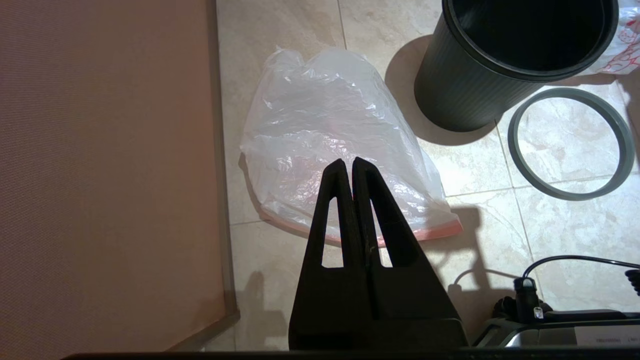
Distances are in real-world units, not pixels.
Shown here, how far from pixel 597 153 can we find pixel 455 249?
390 millimetres

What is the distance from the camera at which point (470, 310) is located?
636 mm

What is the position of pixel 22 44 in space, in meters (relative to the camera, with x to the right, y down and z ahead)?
(-0.216, -0.102, 0.237)

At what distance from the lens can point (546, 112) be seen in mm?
731

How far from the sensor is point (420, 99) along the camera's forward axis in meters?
0.709

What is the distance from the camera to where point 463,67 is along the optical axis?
50.0 cm

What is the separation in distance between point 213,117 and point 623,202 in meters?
0.874

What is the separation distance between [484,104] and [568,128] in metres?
0.313

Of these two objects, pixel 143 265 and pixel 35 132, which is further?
pixel 143 265

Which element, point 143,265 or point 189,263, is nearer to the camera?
point 143,265

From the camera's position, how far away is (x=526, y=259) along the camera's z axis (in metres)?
0.656

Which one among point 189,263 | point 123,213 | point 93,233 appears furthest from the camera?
point 189,263

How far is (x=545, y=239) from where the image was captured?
665mm

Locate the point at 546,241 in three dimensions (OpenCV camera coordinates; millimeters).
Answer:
(465, 118, 664)

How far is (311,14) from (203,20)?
0.266 m

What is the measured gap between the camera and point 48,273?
24.3 cm

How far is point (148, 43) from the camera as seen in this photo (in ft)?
1.397

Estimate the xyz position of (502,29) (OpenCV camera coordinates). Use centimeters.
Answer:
(36.8, -31.1, 65.1)

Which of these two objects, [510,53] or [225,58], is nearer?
[510,53]

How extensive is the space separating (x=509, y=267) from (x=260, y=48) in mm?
730

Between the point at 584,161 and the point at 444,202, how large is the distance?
1.201 ft

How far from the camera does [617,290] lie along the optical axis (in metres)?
0.642

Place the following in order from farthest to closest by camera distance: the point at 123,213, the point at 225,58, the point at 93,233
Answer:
the point at 225,58 > the point at 123,213 > the point at 93,233
